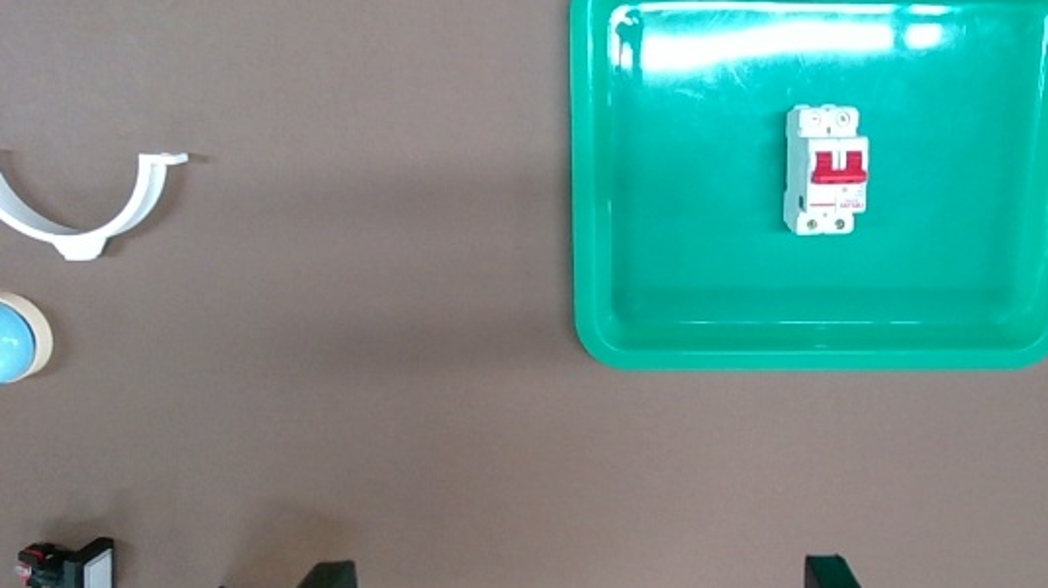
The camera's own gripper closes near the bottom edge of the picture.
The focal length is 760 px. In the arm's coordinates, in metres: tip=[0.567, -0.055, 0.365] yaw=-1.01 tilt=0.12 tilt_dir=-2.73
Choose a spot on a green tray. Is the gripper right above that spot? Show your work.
Green tray: pixel (627, 314)
Spot straight below the gripper: (619, 259)
Gap right in the image ≈ 0.006 m
Gap up in the image ≈ -0.039 m
Image right, in the arm's axes = (cos(yaw), sin(yaw)) = (cos(-1.01), sin(-1.01)) = (0.532, -0.847)
Image up, in the arm's axes = (-sin(yaw), cos(yaw)) = (0.847, 0.532)
Move = gap right × image right + gap up × image up = 0.006 × (0.532, -0.847) + (-0.039) × (0.847, 0.532) = (-0.030, -0.026) m
Target = tip + move = (0.567, -0.055) + (-0.030, -0.026) = (0.537, -0.081) m
Length of the move = √((-0.030)² + (-0.026)²) = 0.040 m
Lined up (within 0.02 m)? 0.040 ≥ 0.02, so no
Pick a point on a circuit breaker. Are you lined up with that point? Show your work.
Circuit breaker: pixel (825, 173)
Spot straight below the gripper: (619, 259)
Gap right in the image ≈ 0.123 m
Gap up in the image ≈ 0.062 m
Image right, in the arm's axes = (cos(yaw), sin(yaw)) = (cos(-1.01), sin(-1.01)) = (0.532, -0.847)
Image up, in the arm's axes = (-sin(yaw), cos(yaw)) = (0.847, 0.532)
Move = gap right × image right + gap up × image up = 0.123 × (0.532, -0.847) + 0.062 × (0.847, 0.532) = (0.118, -0.071) m
Target = tip + move = (0.567, -0.055) + (0.118, -0.071) = (0.685, -0.126) m
Length of the move = √(0.118² + (-0.071)²) = 0.138 m
Lined up (within 0.02 m)? 0.138 ≥ 0.02, so no
